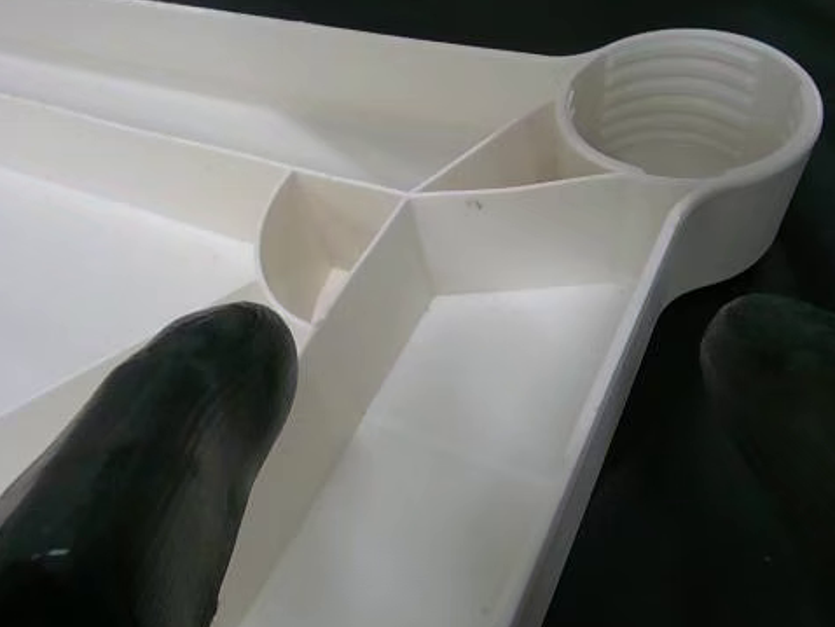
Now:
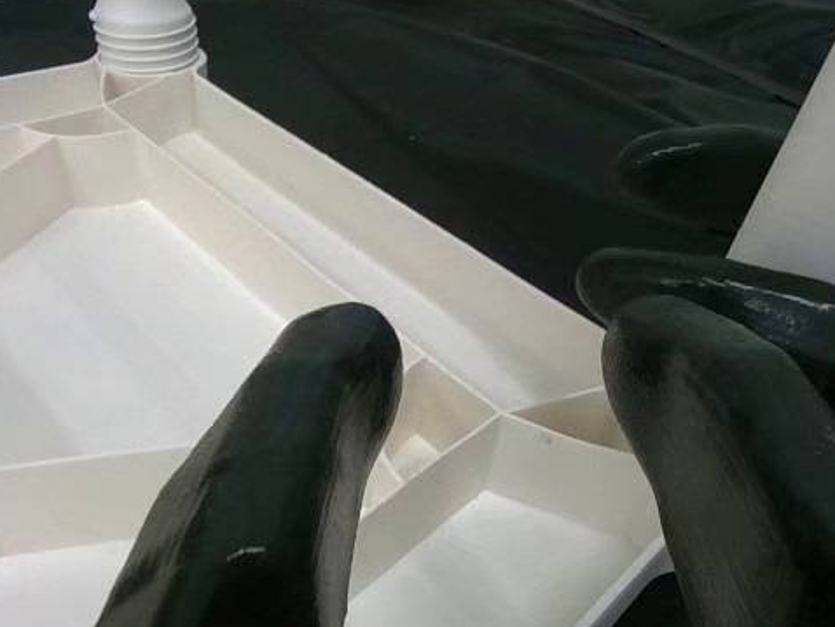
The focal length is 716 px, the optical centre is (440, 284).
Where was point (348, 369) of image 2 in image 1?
on the gripper
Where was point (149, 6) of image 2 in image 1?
out of view
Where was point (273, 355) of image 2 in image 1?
on the gripper
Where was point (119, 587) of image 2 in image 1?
on the gripper
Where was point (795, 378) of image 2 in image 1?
on the gripper
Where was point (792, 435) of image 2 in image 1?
on the gripper
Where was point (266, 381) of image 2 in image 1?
on the gripper
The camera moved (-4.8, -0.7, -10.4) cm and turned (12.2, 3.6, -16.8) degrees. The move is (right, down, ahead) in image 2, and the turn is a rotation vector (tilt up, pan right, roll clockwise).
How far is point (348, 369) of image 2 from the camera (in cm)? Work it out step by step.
Match in image 1: it moves with the camera, so can't triangulate
Estimated depth ≈ 7.9 cm
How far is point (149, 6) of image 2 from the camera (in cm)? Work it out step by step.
Match in image 1: out of view, so can't triangulate
Estimated depth ≈ 29.4 cm
